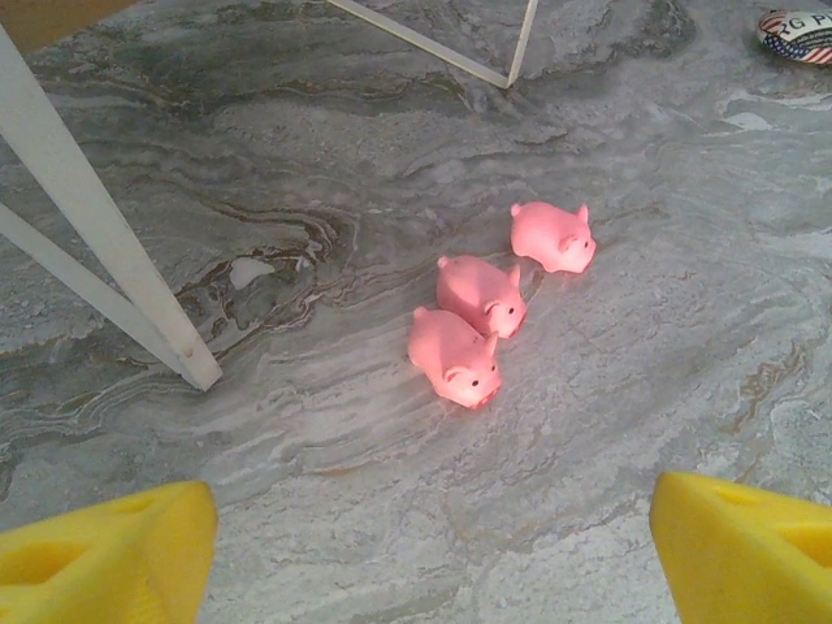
In which direction and by how much should the end effector translate sideways to align with the white square-section metal leg located at [33, 129]? Reply in plain English.
Answer:
To be in line with the white square-section metal leg located at [33, 129], the fingertips should slide 86 millimetres left.
How far past the fingertips, in the pointing direction, is the white square-section metal leg located at [33, 129]? Reply in plain English.
Answer:
Moving straight along its axis, the tool tip reaches the level of the white square-section metal leg located at [33, 129] after 45 millimetres.
wrist cam: the white square-section metal leg located at [33, 129] above or below the jaws' center line, how far
Reply in plain English.
Answer:
In the gripper frame, the vertical correction needed to align with the white square-section metal leg located at [33, 129] is 60 millimetres up.
